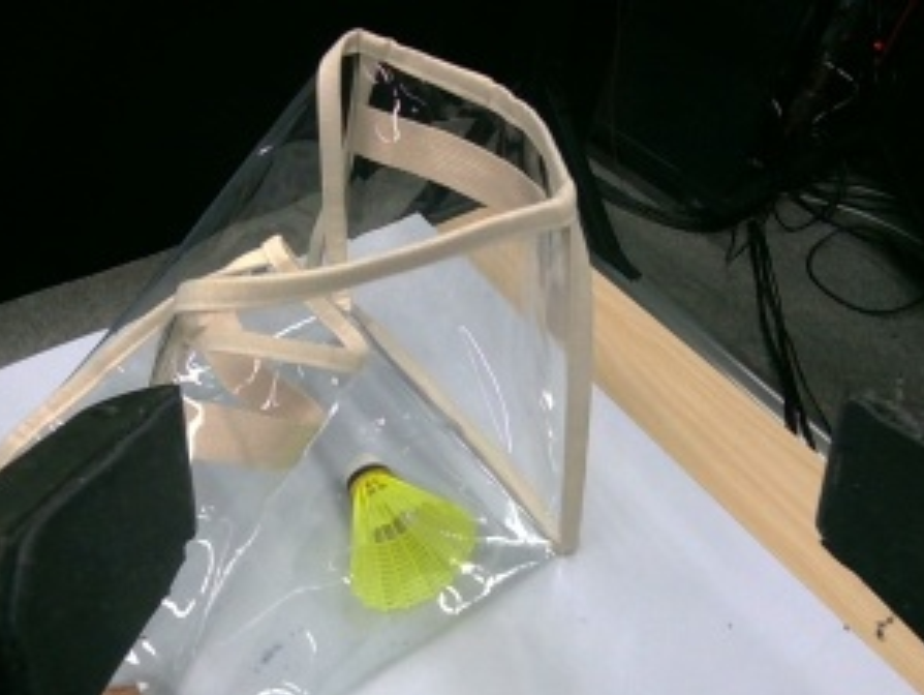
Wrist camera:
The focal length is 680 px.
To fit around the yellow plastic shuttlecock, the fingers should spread 5.7 cm.
